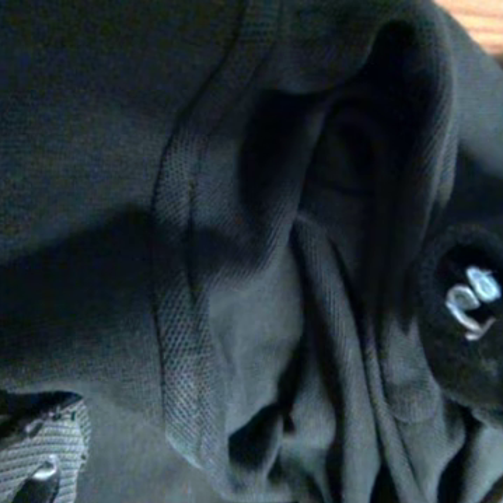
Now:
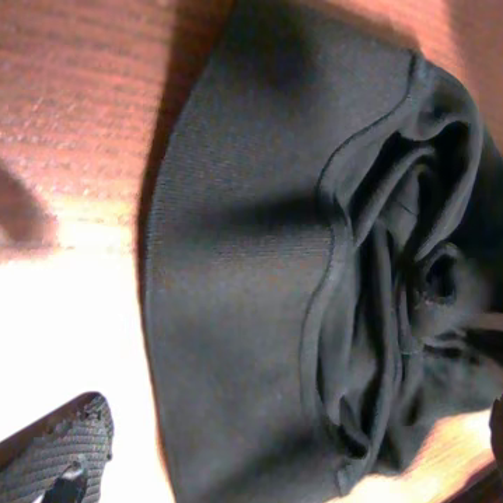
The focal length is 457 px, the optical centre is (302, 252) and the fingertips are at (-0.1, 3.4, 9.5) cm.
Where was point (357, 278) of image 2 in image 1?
[289, 302]
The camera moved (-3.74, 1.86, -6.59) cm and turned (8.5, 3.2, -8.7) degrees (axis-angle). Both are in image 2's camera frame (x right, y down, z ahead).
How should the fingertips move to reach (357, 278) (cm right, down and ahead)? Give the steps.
In image 1: (289, 302)
Lens distortion: small
Without the rotation = (289, 302) rotated by (-8.5, -3.2, 8.7) degrees = (250, 368)
Disparity in x = 250 - 357 = -107 px
Pixels from centre = 250 - 302 = -52 px
Depth = (focal length * move right - pixels from centre * move ahead) / disparity = (457 * (-3.74) - (-52) * (-6.59)) / (-107) = (-1709.18 - 342.68) / (-107) = -2051.86 / (-107) = 19.2 cm
Right of the camera = (x - centre x) * depth / focal length = (357 - 302) * 19.2 / 457 = 2.3 cm
Down from the camera = (y - centre y) * depth / focal length = (278 - 252) * 19.2 / 457 = 1.1 cm
From the fingertips = (right, down, depth) - fingertips = (2.3, 1.1, 19.2) - (-0.1, 3.4, 9.5) = (2.4, -2.3, 9.7) cm
Between the fingers? no
